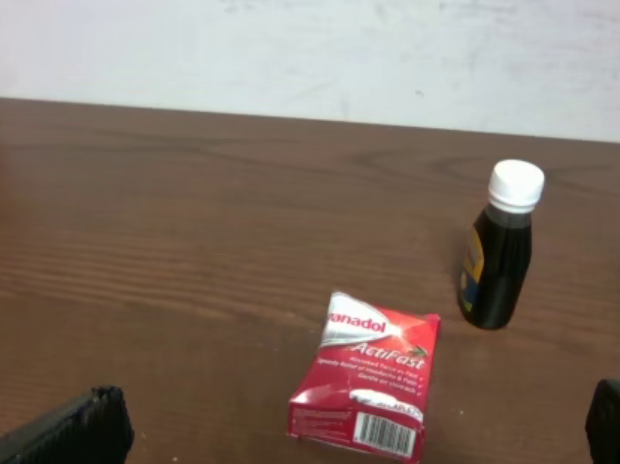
Tell me which of the spot at pixel (x=577, y=288) and the spot at pixel (x=510, y=100) is more distant from the lens.
=> Of the spot at pixel (x=577, y=288) and the spot at pixel (x=510, y=100), the one sitting further away is the spot at pixel (x=510, y=100).
Find the distance between the spot at pixel (x=239, y=187) and the camera.
=> The estimated depth of the spot at pixel (x=239, y=187) from the camera is 476 millimetres.
How far from the camera would you say the spot at pixel (x=94, y=24) is?
=> From the lens, the spot at pixel (x=94, y=24) is about 571 millimetres away.
